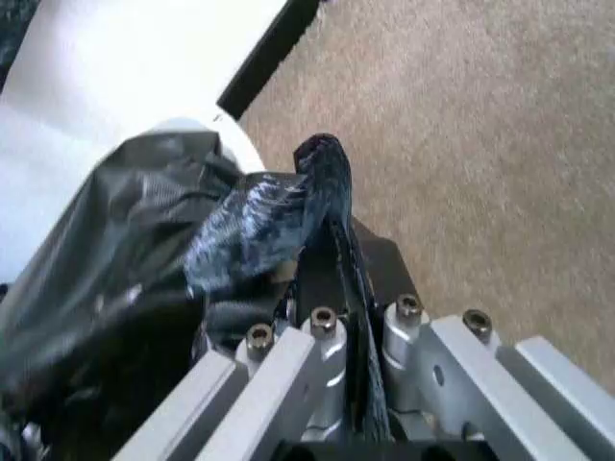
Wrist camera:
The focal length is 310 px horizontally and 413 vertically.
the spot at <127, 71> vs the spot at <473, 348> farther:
the spot at <127, 71>
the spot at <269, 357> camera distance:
7 cm
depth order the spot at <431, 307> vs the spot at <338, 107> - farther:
the spot at <338, 107>
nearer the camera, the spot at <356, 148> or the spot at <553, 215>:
the spot at <553, 215>
